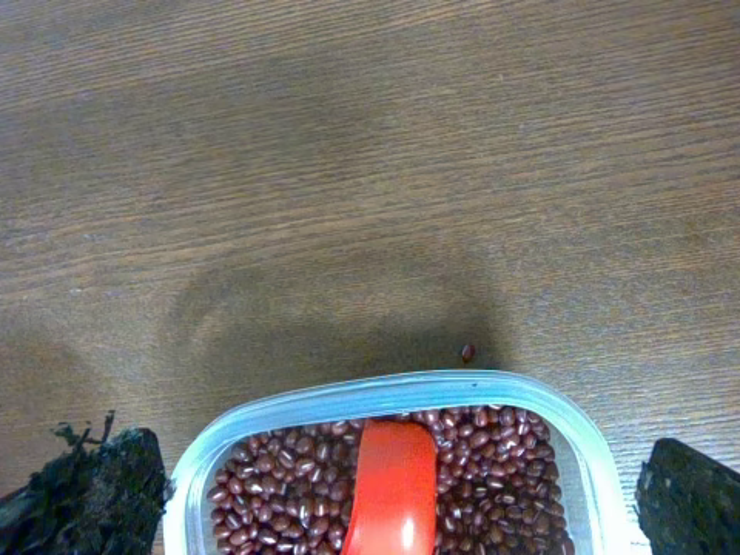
(1) Is the orange scoop inside 60 millimetres of the manipulator's finger tips? Yes or no?
Solution: no
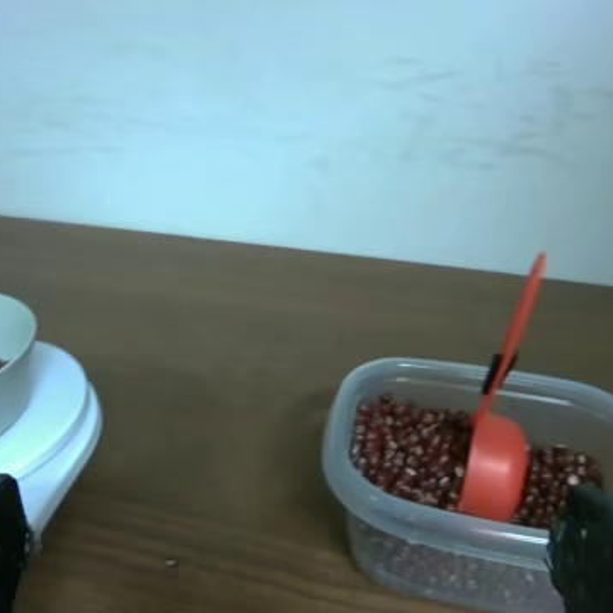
(2) Is the scoop inside 110 millimetres of the manipulator's finger tips? Yes or no?
Solution: no
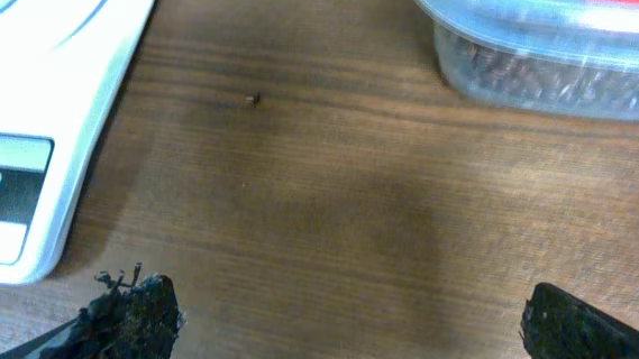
(3) Is the white scale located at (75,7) inside 350 millimetres of the manipulator's finger tips? Yes or no?
Solution: yes
